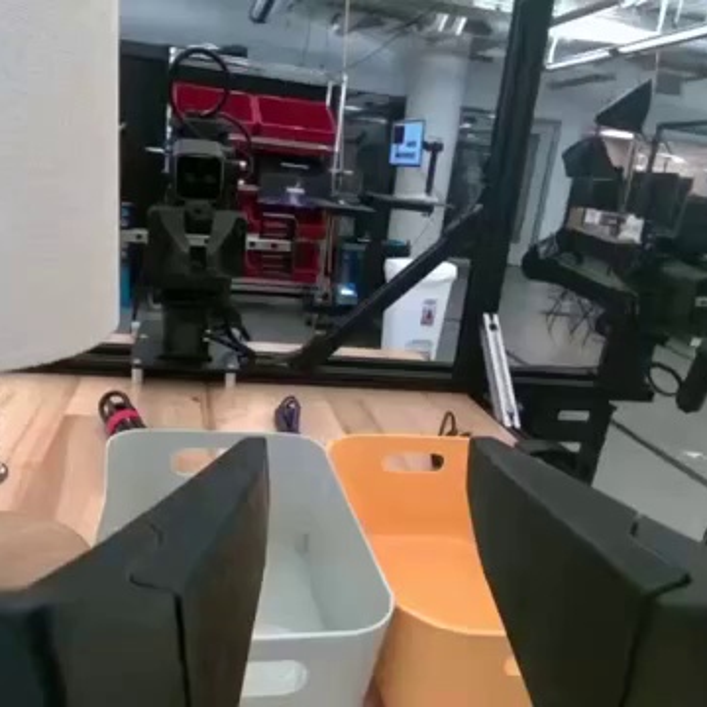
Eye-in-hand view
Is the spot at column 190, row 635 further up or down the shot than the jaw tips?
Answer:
down
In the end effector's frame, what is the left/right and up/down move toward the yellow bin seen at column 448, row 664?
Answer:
4.8 cm to the right, 16.7 cm down
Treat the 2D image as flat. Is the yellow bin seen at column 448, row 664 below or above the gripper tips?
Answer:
below
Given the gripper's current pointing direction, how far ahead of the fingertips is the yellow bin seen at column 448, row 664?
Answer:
12.0 cm
